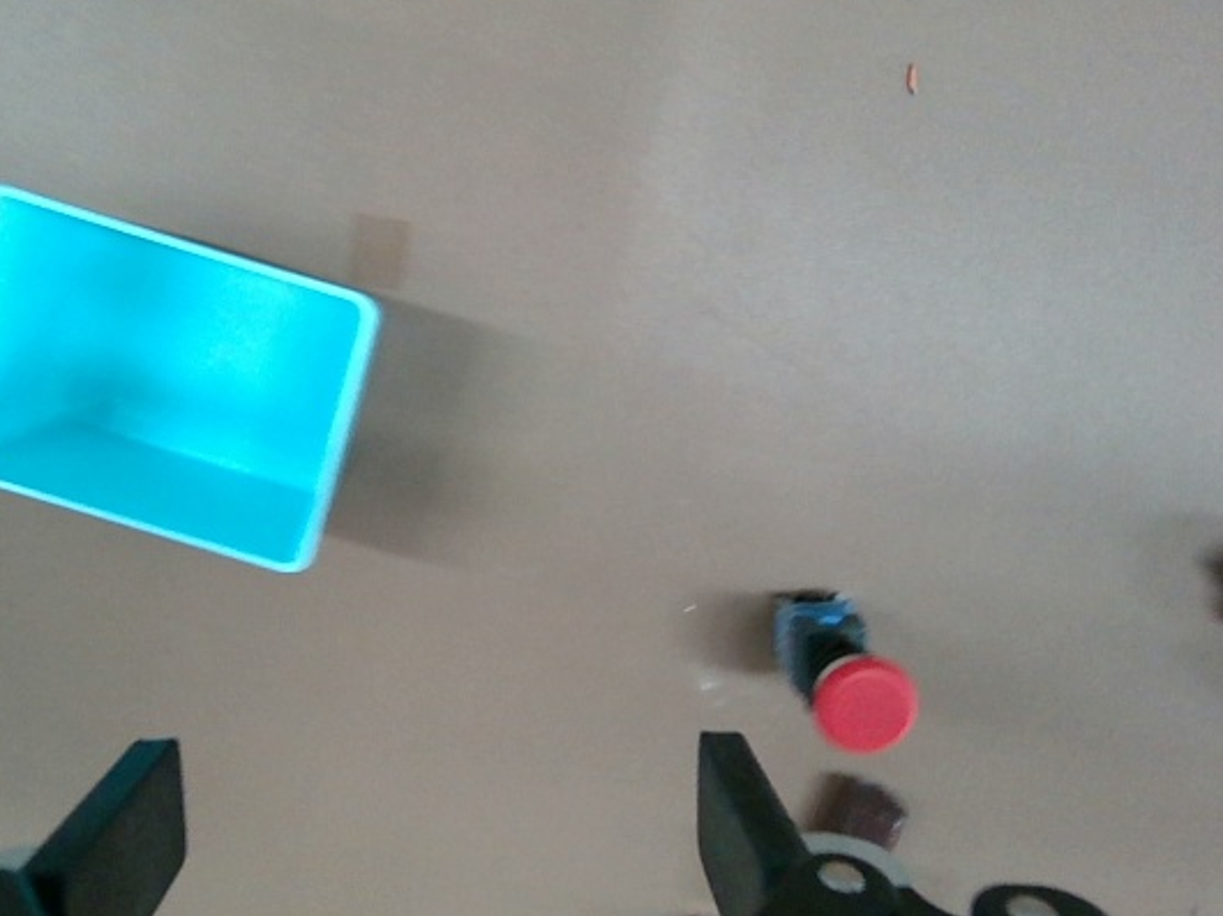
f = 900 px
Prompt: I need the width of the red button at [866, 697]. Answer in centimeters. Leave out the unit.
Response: 3.7

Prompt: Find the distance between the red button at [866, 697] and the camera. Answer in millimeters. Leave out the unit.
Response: 330

